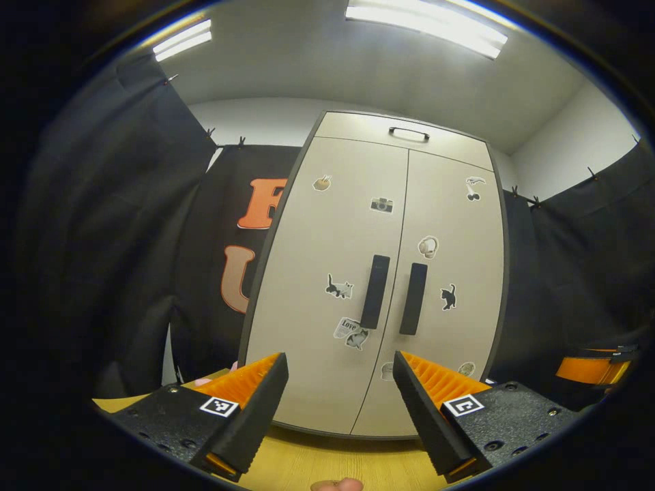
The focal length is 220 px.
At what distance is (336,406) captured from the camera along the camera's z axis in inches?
12.57

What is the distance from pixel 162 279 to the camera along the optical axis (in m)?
0.733

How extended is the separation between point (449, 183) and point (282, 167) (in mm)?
833

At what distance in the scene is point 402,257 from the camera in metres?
0.390

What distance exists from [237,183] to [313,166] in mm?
698

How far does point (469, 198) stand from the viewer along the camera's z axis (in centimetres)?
40.9

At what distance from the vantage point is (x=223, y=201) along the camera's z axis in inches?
38.63

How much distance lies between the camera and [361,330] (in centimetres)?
35.9

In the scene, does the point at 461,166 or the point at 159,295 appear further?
the point at 159,295

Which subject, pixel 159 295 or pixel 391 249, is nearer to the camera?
pixel 391 249

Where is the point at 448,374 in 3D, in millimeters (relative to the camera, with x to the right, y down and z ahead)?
(69, 86, 91)

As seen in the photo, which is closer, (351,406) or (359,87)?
(351,406)

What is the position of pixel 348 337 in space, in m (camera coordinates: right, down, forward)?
(0.037, 0.187, 0.358)

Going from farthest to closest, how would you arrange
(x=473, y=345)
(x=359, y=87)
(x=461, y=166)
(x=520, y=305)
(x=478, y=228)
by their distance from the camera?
(x=359, y=87), (x=520, y=305), (x=461, y=166), (x=478, y=228), (x=473, y=345)

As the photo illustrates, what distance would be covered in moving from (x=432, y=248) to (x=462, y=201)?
0.508ft

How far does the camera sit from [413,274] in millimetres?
347

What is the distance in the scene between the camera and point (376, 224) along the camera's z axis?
41.5 centimetres

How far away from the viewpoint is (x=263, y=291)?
0.398 metres

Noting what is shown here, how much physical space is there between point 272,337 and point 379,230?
31.0 cm

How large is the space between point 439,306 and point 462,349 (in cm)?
11.7

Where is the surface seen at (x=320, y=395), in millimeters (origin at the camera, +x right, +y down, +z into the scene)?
(-20, 331, 329)

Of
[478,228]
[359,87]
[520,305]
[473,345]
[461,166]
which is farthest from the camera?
[359,87]

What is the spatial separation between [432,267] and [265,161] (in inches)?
39.89
